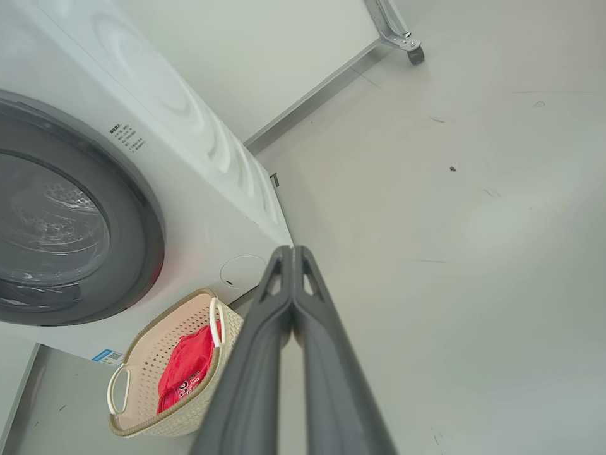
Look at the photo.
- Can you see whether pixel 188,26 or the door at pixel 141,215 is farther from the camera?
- Pixel 188,26.
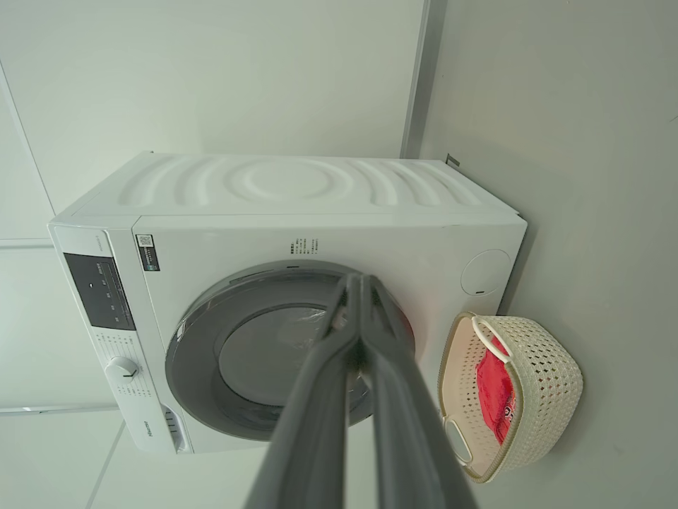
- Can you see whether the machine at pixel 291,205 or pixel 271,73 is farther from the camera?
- Pixel 271,73.
